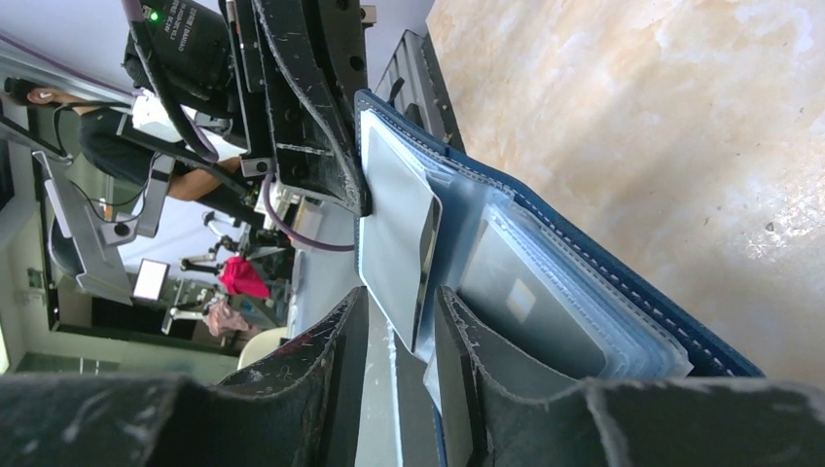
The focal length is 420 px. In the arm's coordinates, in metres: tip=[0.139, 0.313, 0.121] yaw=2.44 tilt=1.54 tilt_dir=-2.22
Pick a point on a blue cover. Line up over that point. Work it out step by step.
Blue cover: pixel (717, 360)
Going straight down, the gripper lands at: (613, 352)
Gap right in the image ≈ 0.073 m
Gap up in the image ≈ -0.042 m
Image right, in the arm's axes = (cos(yaw), sin(yaw)) = (cos(2.44), sin(2.44)) = (-0.764, 0.645)
Image up, in the arm's axes = (-sin(yaw), cos(yaw)) = (-0.645, -0.764)
Move = gap right × image right + gap up × image up = 0.073 × (-0.764, 0.645) + (-0.042) × (-0.645, -0.764) = (-0.029, 0.079) m
Target = tip + move = (0.139, 0.313) + (-0.029, 0.079) = (0.110, 0.392) m
Length of the move = √((-0.029)² + 0.079²) = 0.084 m
Already lined up (within 0.02 m)? 0.084 ≥ 0.02, so no
